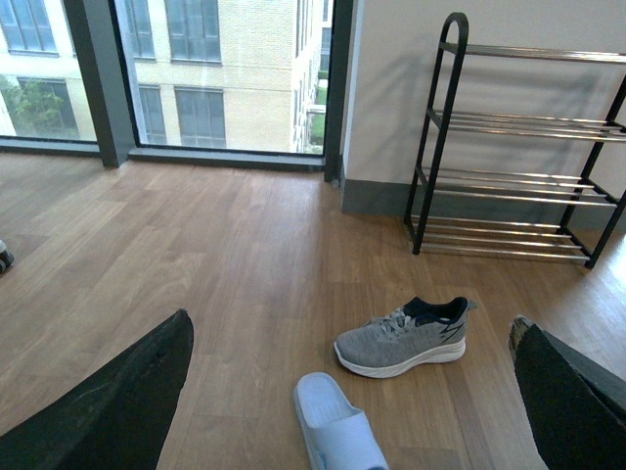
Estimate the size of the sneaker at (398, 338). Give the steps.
True size ≈ 23.3 cm
Endpoints: (337, 355), (466, 320)
Size in the image = √((466 - 337)² + (355 - 320)²) = 134 px
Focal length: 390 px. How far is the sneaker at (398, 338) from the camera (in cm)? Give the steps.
Distance from the camera = focal length · true size / size in the image = 390 · 23.3 / 134 = 67.8 cm
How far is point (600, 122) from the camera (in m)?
1.009
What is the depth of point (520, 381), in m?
0.093
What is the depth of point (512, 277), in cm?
97.4
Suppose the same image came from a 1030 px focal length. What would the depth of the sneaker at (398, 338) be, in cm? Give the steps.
Distance from the camera = focal length · true size / size in the image = 1030 · 23.3 / 134 = 179.1 cm
